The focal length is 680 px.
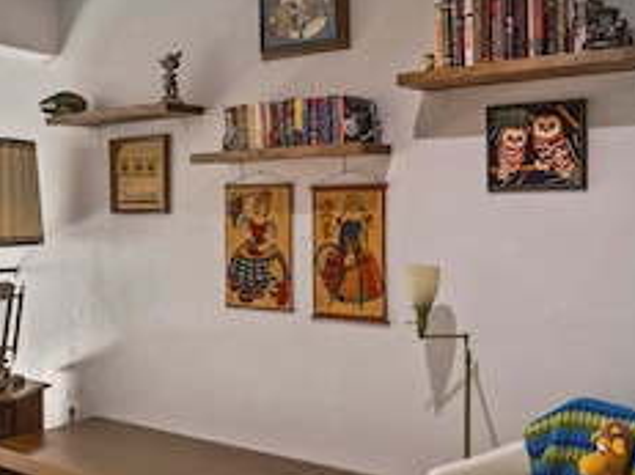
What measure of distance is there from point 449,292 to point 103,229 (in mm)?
2000

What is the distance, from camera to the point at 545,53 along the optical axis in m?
2.00

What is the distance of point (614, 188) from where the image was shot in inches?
77.6

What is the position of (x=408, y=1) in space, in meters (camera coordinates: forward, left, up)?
(2.48, -0.36, 0.87)

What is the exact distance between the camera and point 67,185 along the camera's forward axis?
3.92m

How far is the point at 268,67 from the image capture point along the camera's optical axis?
2951 millimetres

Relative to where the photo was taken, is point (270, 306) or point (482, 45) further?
point (270, 306)

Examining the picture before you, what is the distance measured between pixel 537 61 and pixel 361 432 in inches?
61.1

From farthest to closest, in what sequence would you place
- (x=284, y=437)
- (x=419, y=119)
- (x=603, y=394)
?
1. (x=284, y=437)
2. (x=419, y=119)
3. (x=603, y=394)

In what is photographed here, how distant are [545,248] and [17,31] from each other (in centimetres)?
294

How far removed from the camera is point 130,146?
3.55 metres

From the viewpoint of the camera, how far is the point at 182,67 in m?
3.30

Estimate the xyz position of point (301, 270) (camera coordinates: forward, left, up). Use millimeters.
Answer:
(2866, 26, -132)

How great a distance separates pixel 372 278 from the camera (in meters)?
2.62

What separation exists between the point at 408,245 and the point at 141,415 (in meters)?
1.73

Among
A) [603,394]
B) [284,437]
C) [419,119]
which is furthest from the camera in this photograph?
[284,437]

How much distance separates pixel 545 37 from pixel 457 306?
0.97 metres

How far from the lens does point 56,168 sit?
13.1ft

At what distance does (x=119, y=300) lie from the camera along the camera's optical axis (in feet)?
11.9

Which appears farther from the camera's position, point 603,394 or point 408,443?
point 408,443

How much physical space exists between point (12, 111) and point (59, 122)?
0.75m

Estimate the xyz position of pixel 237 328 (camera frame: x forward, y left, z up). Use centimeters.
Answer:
(312, 29, -39)
